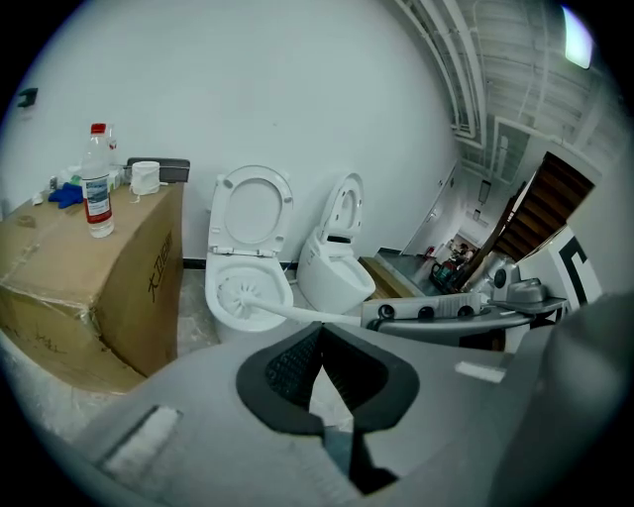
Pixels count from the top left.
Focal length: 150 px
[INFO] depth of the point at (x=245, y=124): 58.4 cm.
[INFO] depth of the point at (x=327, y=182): 105.2 cm.
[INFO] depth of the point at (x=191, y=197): 65.5 cm.
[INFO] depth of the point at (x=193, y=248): 81.7 cm.
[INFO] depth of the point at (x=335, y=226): 102.3 cm.
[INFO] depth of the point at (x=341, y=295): 96.5 cm.
